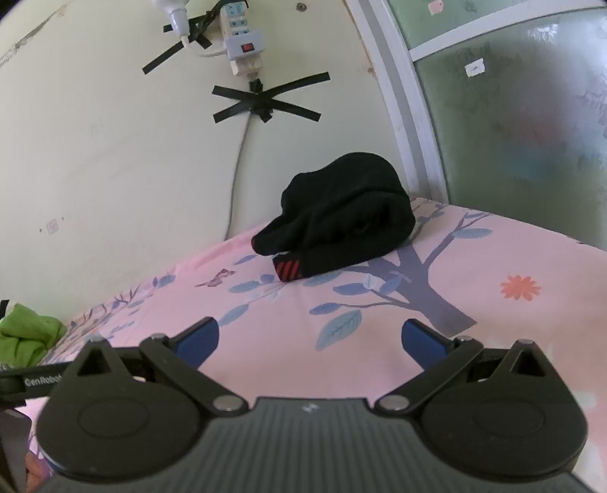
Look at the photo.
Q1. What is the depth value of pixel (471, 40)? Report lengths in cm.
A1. 26.5 cm

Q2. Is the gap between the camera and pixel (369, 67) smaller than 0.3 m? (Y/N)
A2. N

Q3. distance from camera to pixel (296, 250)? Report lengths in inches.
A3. 12.5 in

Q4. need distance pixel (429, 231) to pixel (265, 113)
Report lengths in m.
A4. 0.365 m

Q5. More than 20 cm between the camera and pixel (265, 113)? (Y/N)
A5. Y

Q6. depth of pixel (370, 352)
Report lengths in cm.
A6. 17.5 cm

